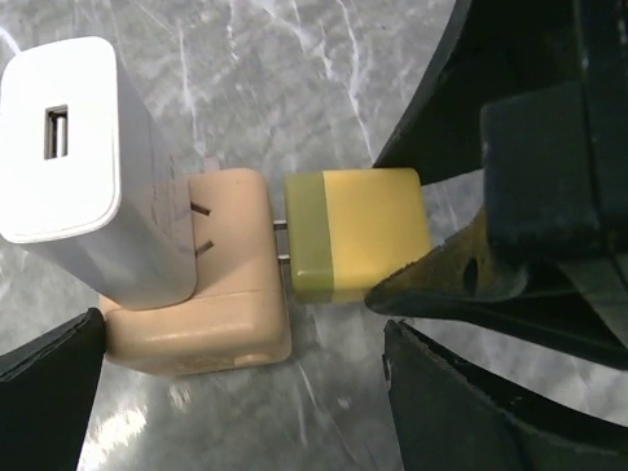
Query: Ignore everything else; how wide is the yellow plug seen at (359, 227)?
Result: approximately 4.4 centimetres
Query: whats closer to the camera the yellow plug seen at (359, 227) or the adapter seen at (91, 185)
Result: the adapter
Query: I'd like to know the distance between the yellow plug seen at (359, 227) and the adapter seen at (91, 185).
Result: approximately 9.0 centimetres
